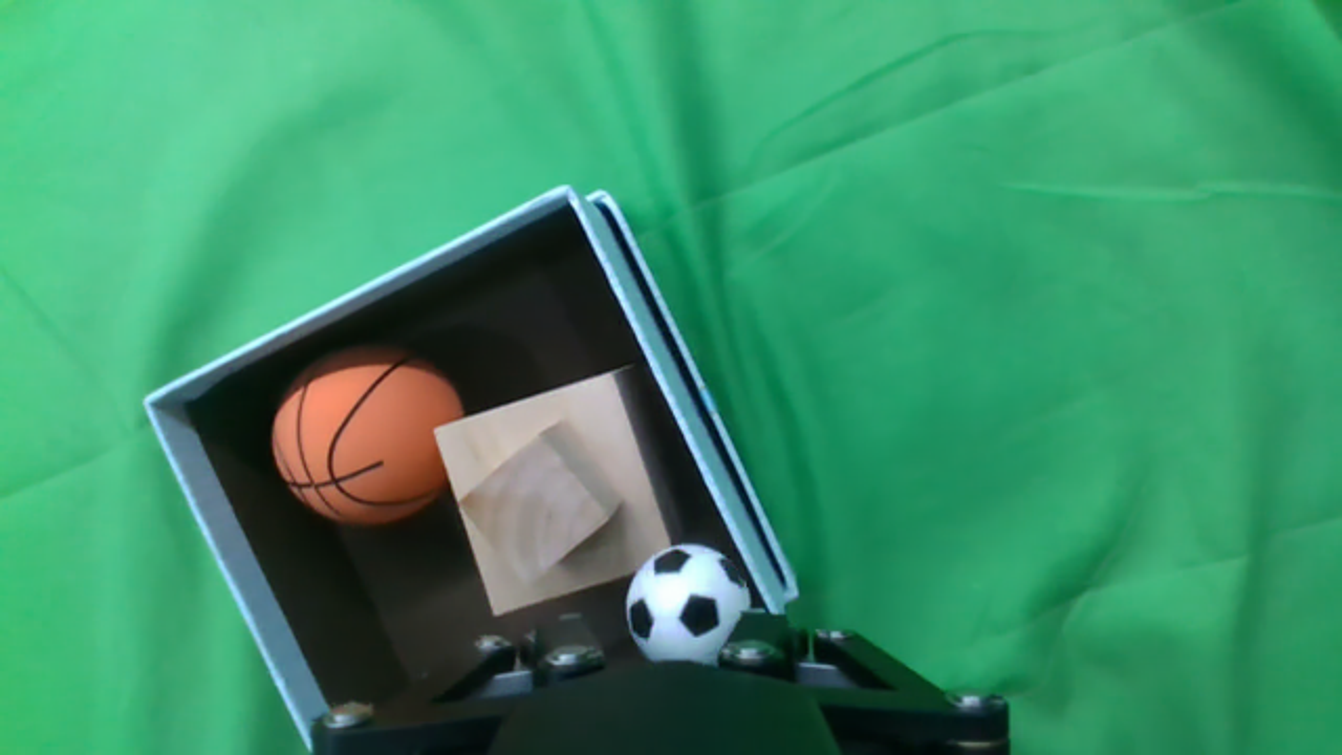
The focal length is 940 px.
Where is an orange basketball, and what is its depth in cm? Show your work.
Pixel: (370, 399)
Edge pixels: (344, 520), (384, 348)
Apparent span = √((384 − 344)² + (520 − 348)²) = 177 px
Real span ≈ 5.5 cm
Depth = focal length × real span / apparent span = 940 × 5.5 / 177 = 29.2 cm
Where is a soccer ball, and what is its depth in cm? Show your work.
Pixel: (686, 600)
Edge pixels: (627, 599), (746, 608)
Apparent span = √((746 − 627)² + (608 − 599)²) = 119 px
Real span ≈ 3.3 cm
Depth = focal length × real span / apparent span = 940 × 3.3 / 119 = 26.1 cm
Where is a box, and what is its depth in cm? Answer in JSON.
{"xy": [529, 305], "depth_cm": 34.4}
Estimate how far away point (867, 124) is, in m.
0.335
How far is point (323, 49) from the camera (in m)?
0.353
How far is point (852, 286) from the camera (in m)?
0.337
